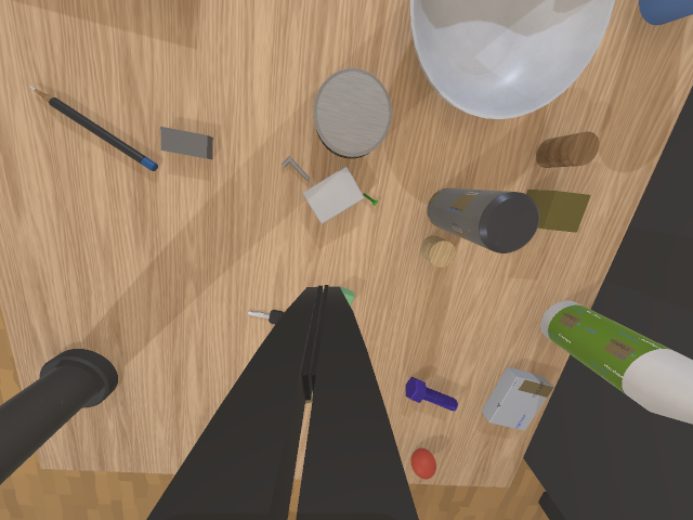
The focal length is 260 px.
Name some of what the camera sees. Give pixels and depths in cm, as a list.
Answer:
- cylinder (437, 251): 33.0 cm
- can (486, 217): 21.8 cm
- bowl (506, 50): 29.6 cm
- block (334, 195): 31.3 cm
- hex key (296, 167): 31.7 cm

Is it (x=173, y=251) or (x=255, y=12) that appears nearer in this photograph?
(x=255, y=12)

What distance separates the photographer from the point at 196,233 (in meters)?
0.338

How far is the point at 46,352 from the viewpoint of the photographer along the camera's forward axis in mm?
374

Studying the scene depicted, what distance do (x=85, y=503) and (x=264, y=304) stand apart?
1.865m

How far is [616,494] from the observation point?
0.419 metres

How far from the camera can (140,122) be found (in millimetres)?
298

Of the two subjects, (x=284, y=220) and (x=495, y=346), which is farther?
(x=495, y=346)

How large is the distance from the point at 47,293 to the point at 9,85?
24.5 cm

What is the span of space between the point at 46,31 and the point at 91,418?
0.514 m

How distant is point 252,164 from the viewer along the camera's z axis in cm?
31.8

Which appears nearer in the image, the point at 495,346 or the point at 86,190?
the point at 86,190

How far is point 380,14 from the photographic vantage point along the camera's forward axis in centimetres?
28.3

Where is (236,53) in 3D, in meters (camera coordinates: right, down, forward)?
(-0.120, -0.225, 0.285)

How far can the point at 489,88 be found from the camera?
302 millimetres

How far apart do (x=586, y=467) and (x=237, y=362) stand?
25.05 inches

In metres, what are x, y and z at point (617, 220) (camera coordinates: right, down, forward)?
(0.383, -0.056, 0.368)

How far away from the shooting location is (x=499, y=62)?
0.981 ft
